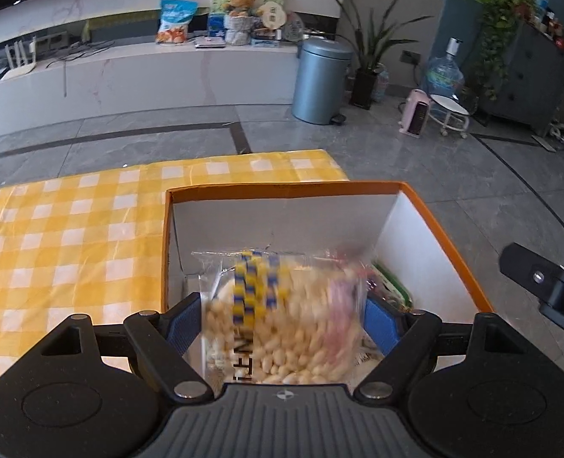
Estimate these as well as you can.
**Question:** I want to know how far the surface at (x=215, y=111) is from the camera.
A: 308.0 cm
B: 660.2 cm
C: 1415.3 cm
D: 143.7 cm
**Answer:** D

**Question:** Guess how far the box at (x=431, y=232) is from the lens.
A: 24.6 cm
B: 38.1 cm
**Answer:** A

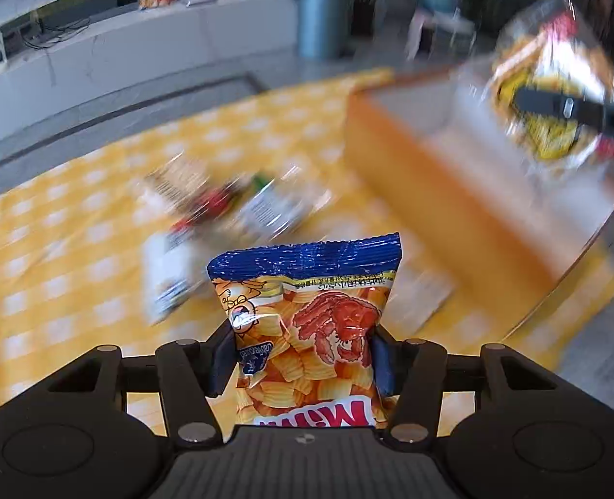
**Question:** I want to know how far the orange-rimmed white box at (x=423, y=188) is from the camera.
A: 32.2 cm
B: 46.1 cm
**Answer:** A

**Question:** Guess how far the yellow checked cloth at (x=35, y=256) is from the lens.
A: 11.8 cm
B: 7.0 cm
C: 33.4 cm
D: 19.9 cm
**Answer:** C

